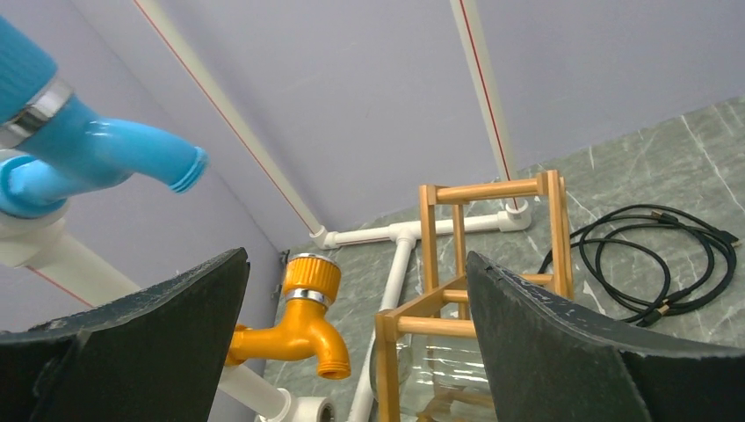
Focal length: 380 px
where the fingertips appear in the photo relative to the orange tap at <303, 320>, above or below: above
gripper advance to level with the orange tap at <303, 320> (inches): 0.7
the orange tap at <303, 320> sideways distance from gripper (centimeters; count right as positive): -3.7
